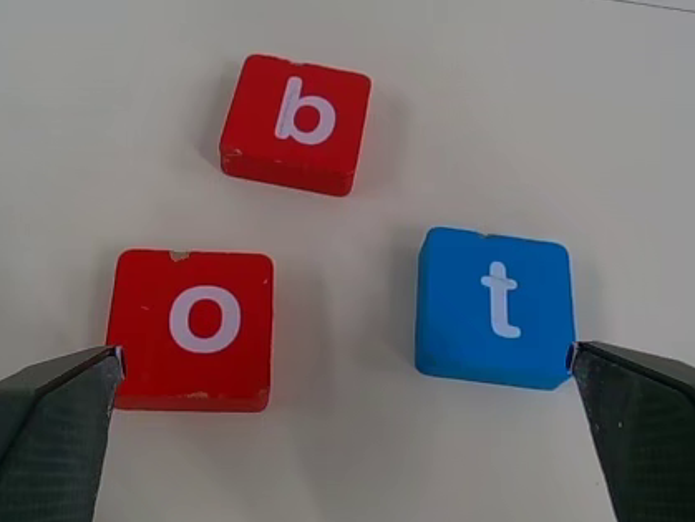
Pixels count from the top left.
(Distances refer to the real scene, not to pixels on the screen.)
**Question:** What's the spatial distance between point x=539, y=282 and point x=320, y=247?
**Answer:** 5.0 cm

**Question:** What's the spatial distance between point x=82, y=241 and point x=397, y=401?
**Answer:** 7.9 cm

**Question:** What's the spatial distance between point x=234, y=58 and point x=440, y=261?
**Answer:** 8.2 cm

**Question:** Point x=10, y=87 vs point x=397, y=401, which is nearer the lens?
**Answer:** Point x=397, y=401

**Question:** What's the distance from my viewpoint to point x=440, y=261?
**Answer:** 14.6 cm

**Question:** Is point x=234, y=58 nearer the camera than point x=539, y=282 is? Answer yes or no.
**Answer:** No

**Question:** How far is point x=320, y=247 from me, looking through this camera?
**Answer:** 15.7 cm

